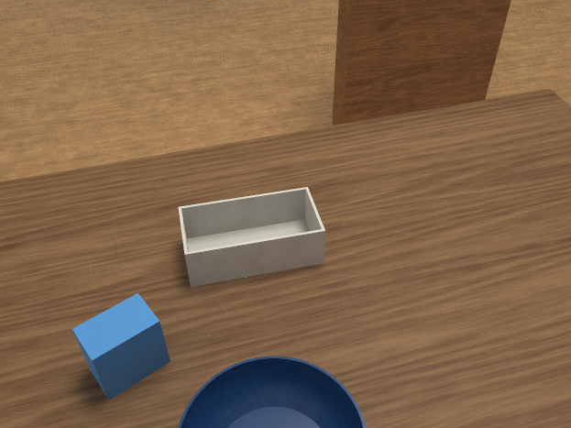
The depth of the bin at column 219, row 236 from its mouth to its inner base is 1.5 in.
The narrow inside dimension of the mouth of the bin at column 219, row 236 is 2.1 in.
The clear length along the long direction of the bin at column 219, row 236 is 4.3 in.
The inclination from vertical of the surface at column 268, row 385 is 35°.
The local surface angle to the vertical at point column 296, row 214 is 0°.
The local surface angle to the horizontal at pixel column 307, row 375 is 74°.
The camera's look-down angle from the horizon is 43°.
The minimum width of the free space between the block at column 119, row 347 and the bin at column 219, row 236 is 2.1 in.
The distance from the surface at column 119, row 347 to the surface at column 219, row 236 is 6.3 in.
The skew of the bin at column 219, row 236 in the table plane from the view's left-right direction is 13°.
